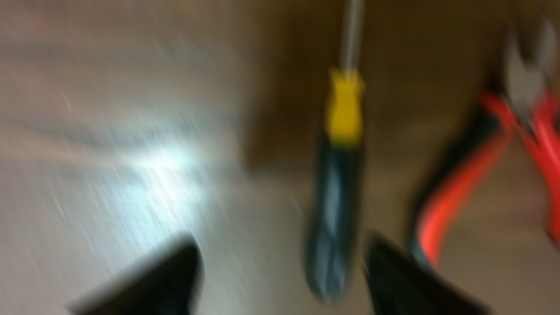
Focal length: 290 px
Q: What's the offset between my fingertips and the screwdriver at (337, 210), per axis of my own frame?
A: 2.4 cm to the right, 0.4 cm up, 2.3 cm forward
